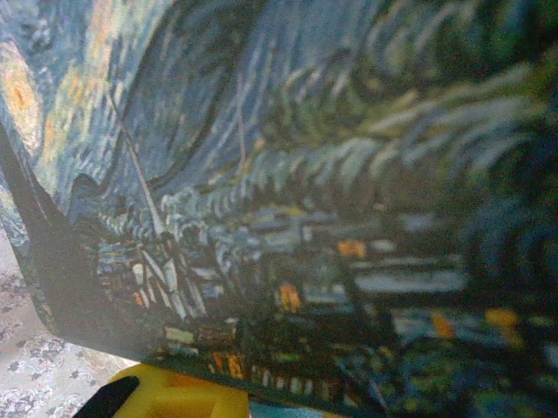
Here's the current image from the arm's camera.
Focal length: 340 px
[INFO] the surface at 12,264 depth from viewpoint (cm): 56.5
[INFO] proximity winner the surface at 9,282 vs the surface at 147,251: surface at 147,251
[INFO] the surface at 173,387 camera distance (cm): 6.1
[INFO] farthest of the surface at 193,398 and the surface at 64,349: surface at 64,349
[INFO] the surface at 37,354 range from camera (cm): 54.5
